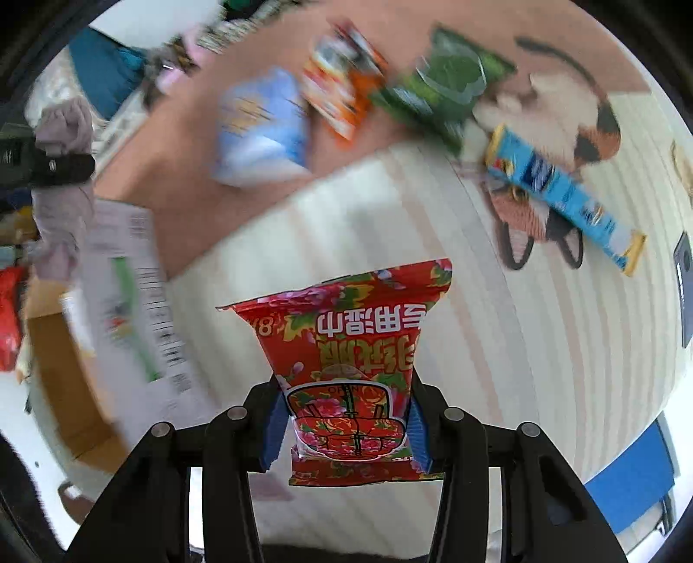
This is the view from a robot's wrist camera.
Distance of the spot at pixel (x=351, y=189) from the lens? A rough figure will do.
Its depth is about 20 cm.
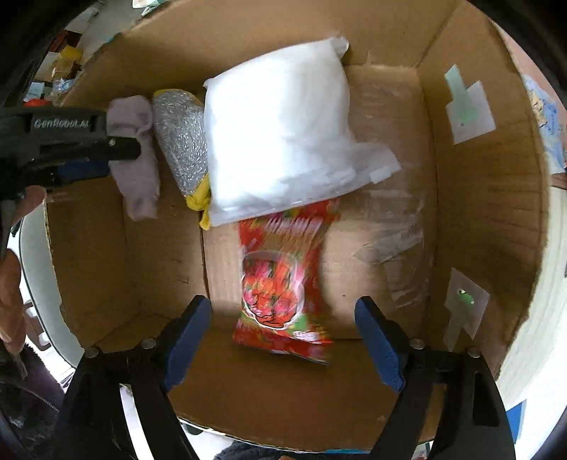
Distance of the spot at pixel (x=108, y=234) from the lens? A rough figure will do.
Its depth is about 19 cm.
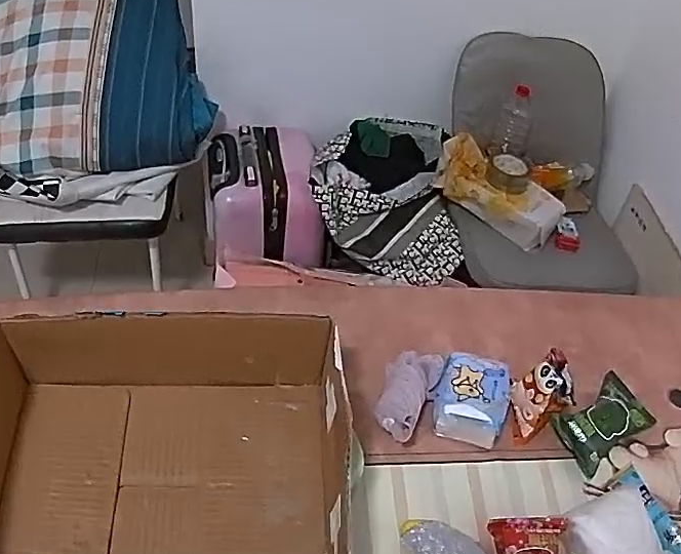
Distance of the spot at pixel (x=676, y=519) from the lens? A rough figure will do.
Its depth is about 60 cm.
